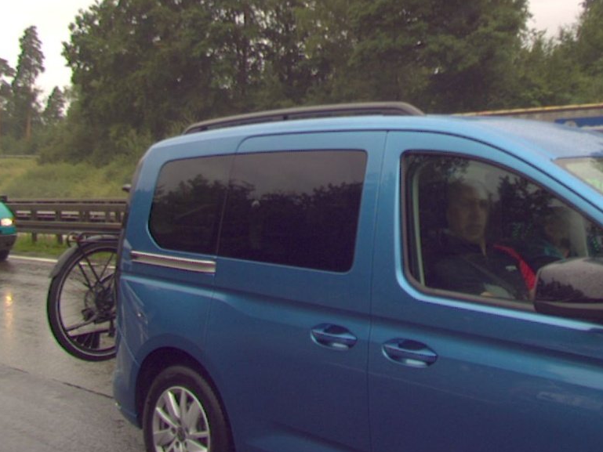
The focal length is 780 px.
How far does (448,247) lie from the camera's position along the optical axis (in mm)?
3433

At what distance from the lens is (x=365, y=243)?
3235mm

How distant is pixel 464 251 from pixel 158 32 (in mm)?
69978

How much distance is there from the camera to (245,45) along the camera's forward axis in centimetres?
7324

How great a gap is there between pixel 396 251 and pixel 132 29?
7693 centimetres

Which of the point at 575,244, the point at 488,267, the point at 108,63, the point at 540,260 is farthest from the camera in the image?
the point at 108,63

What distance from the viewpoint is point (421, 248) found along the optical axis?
338 centimetres

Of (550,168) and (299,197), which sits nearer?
(550,168)

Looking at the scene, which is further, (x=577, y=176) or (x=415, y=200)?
(x=415, y=200)

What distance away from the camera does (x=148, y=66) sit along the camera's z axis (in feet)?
230

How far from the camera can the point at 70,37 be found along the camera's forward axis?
261 feet

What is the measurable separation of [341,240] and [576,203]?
104 cm

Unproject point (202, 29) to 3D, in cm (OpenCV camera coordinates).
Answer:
(-914, -1784, 7251)

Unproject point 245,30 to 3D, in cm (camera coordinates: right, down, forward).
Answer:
(-492, -1707, 6953)

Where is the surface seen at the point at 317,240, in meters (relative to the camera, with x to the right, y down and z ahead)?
(0.06, 0.06, 3.11)

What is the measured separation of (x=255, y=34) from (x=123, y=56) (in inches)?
521

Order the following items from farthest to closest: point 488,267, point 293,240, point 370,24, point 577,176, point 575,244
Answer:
point 370,24 → point 488,267 → point 293,240 → point 577,176 → point 575,244

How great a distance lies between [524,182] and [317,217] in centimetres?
92

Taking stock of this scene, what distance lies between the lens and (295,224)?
323cm

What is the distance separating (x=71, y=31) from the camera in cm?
7961

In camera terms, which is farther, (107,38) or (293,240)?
(107,38)

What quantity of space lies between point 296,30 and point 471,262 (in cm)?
5758

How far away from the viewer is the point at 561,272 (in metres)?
3.84
